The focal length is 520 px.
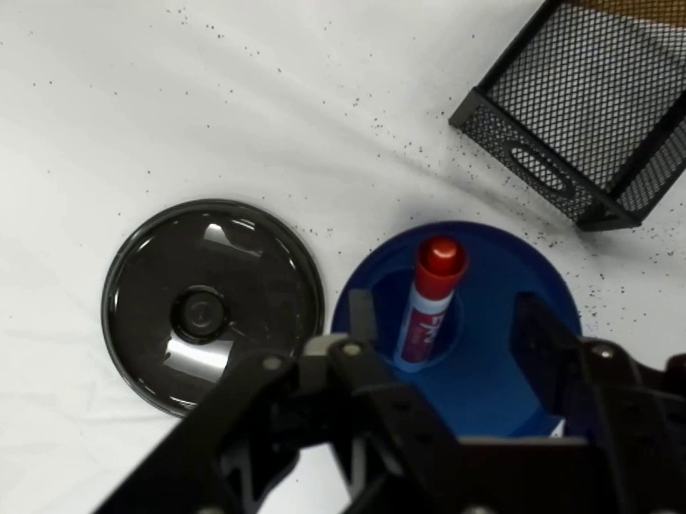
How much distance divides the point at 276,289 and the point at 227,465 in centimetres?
19.8

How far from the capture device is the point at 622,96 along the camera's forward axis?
11.41 inches

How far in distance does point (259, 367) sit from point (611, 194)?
244 millimetres

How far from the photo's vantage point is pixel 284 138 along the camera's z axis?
0.953ft

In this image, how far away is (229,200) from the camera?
29.0 centimetres

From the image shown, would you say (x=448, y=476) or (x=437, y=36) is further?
(x=437, y=36)

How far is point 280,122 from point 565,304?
0.597 ft

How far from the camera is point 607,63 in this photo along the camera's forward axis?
0.29 metres

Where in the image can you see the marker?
(426, 320)

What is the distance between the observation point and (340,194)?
0.29 meters

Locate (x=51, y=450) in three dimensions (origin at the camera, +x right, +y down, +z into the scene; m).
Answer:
(-0.161, 0.107, 0.293)

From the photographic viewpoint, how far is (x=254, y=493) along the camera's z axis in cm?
10.2

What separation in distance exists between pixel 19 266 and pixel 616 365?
0.981 ft

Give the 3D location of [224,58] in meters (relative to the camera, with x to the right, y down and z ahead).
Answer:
(-0.065, -0.110, 0.291)

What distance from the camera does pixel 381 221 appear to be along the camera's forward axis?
0.950 feet

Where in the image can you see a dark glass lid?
[214,308]

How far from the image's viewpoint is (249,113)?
29.1 centimetres
